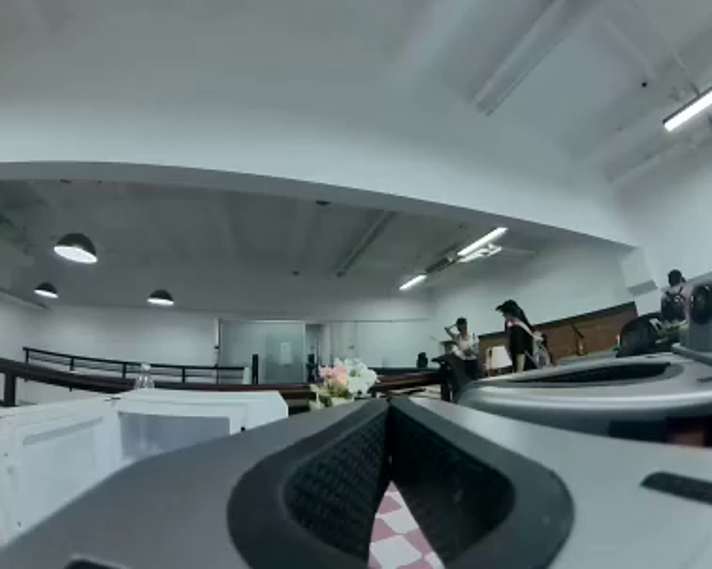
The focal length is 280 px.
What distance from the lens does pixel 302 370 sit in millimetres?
5367

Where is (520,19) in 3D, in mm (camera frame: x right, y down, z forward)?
(1315, -2141, 1511)

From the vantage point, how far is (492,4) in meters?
1.44

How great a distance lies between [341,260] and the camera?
5.49 meters

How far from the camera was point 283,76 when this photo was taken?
1.81m

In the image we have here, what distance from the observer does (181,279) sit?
5.14 meters

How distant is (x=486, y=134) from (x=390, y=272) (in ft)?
12.12

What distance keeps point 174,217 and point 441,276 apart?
495.8cm

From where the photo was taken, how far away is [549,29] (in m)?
1.37

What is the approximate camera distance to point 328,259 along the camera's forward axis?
17.897 ft

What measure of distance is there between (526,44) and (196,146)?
2.58 meters

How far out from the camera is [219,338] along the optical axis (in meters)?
5.13

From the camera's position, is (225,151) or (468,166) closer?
(225,151)

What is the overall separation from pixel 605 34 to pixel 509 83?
1050 millimetres

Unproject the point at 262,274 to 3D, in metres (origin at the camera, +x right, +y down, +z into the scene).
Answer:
(-1.864, -0.189, 5.581)

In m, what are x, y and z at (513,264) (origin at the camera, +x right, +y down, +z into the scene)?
(3.084, -0.348, 5.090)

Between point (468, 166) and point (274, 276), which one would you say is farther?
point (274, 276)

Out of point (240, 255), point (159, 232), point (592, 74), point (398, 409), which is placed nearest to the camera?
point (398, 409)

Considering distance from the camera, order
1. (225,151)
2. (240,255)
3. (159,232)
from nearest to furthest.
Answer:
(225,151) < (159,232) < (240,255)

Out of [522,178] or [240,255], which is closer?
[522,178]

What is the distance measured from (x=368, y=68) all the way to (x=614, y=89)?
262.9 cm

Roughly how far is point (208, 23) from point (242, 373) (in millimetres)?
5235

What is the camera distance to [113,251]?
441.6 cm
